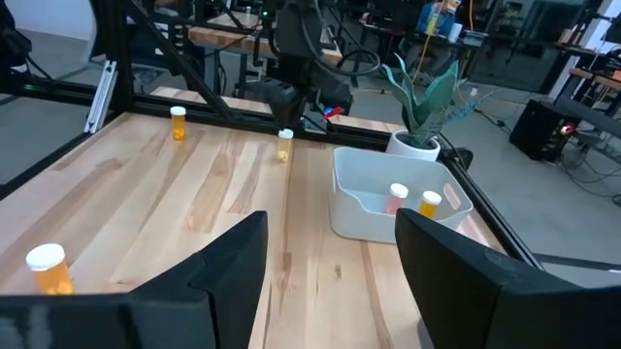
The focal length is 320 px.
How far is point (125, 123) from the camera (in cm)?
63.2
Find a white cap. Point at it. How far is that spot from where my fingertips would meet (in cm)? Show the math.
Where the fingertips would meet: pixel (339, 226), depth ≈ 10.9 cm
White cap: pixel (46, 256), depth ≈ 27.9 cm
Forward = object depth - fingertip depth = 27.9 - 10.9 = 17.0 cm
Right of the fingertips ≈ -24.4 cm
Down from the fingertips ≈ 5.6 cm
Total distance = sqrt(forward^2 + right^2 + down^2) = sqrt(17.0^2 + (-24.4)^2 + 5.6^2) = 30.3 cm
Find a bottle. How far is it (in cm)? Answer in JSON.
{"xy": [398, 188], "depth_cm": 47.5}
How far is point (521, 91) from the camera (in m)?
4.30
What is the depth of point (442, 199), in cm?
50.9
